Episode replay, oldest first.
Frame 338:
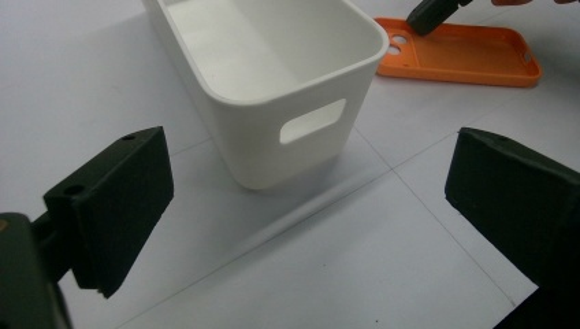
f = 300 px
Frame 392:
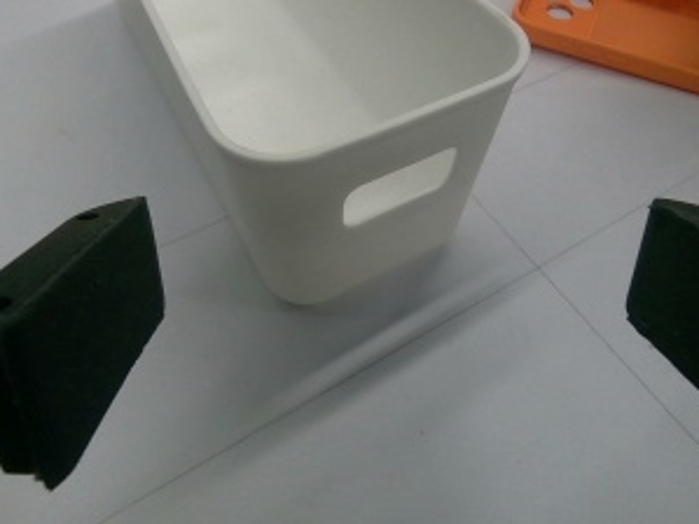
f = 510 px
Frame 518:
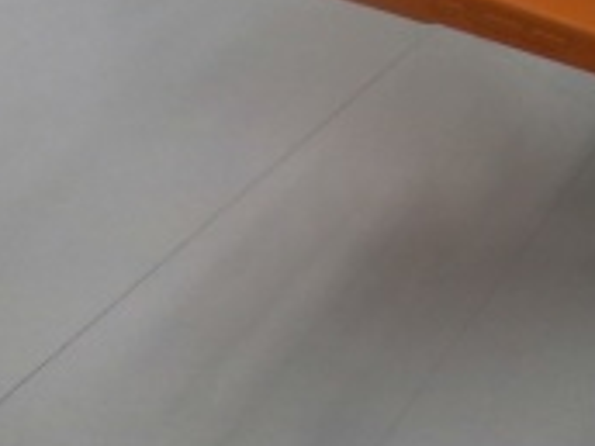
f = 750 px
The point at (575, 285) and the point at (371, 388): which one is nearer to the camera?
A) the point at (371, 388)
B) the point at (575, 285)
A
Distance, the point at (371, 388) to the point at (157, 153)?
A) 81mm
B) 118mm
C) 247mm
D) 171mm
B
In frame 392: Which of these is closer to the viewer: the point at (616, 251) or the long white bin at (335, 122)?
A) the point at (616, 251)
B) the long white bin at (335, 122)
A
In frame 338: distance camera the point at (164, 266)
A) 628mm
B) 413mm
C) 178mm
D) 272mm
C
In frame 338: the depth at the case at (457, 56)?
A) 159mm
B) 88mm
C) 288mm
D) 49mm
C
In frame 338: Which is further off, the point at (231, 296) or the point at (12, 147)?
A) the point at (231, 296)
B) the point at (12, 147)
B
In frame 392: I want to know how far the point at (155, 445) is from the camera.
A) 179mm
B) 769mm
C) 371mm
A
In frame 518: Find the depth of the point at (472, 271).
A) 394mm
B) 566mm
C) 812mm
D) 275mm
D
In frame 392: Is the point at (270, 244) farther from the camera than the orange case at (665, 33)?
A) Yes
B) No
B
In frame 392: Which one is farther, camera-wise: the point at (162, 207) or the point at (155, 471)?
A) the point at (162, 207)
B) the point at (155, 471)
A
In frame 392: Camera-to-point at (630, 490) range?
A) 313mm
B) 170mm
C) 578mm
B
